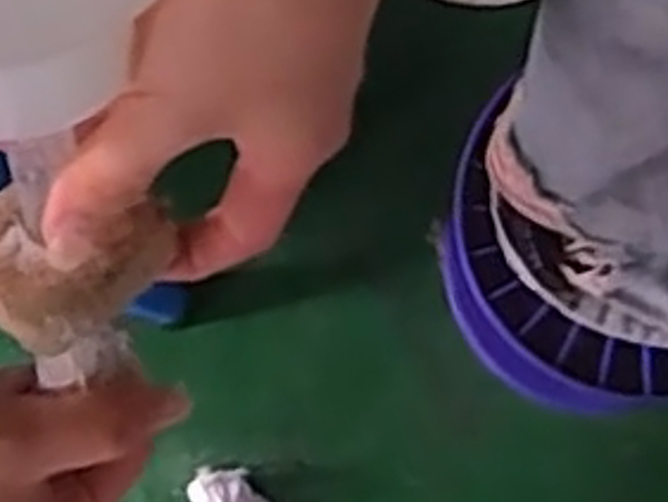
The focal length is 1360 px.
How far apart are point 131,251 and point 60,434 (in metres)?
0.073

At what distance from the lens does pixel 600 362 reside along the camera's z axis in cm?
68.3

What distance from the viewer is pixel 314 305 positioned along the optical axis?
875 millimetres

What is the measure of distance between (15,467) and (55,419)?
0.017 meters

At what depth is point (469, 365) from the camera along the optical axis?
2.863ft

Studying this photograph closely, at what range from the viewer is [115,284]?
358 mm

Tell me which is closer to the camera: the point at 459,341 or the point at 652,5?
the point at 652,5

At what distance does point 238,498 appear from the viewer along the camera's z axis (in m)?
0.833

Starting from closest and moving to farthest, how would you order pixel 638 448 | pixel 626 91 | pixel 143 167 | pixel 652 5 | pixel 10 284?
pixel 143 167 → pixel 10 284 → pixel 652 5 → pixel 626 91 → pixel 638 448

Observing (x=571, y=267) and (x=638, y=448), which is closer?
(x=571, y=267)

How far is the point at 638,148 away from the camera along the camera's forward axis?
562 millimetres

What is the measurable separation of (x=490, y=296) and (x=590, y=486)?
21.9 centimetres

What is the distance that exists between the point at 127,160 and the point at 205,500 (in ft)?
1.781

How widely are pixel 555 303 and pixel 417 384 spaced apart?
224 millimetres

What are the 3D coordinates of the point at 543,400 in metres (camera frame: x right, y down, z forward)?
(0.129, 0.092, 0.833)

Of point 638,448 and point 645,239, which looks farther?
point 638,448

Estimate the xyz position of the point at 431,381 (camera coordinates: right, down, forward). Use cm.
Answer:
(6.3, 8.4, 87.3)

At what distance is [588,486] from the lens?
2.783 ft

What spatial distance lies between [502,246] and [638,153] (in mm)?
128

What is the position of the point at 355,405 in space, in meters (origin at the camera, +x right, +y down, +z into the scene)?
(0.014, 0.098, 0.870)

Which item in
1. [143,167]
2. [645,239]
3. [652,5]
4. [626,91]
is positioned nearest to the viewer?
[143,167]

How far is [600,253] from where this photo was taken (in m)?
0.664

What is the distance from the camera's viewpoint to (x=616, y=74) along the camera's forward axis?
1.756ft
